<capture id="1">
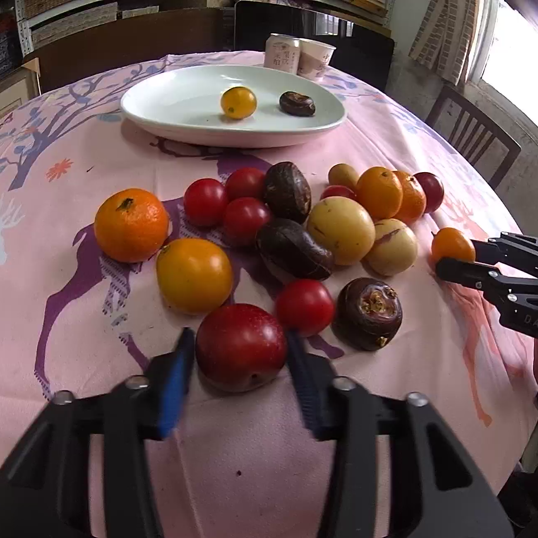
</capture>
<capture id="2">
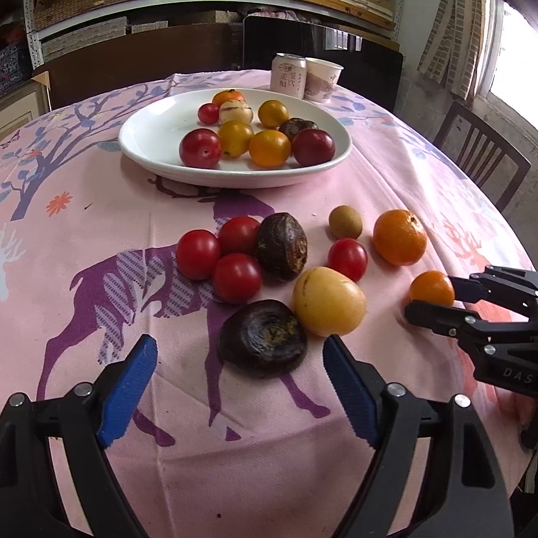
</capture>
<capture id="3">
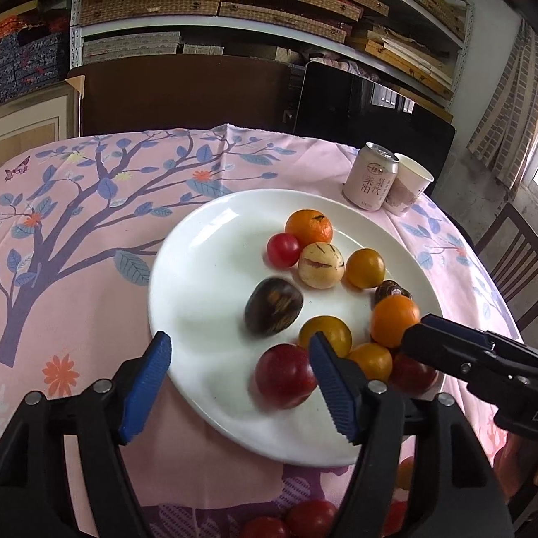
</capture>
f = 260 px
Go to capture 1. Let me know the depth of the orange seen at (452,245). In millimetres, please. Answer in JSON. {"result_mm": 140}
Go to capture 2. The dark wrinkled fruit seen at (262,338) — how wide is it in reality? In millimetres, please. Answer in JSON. {"result_mm": 42}
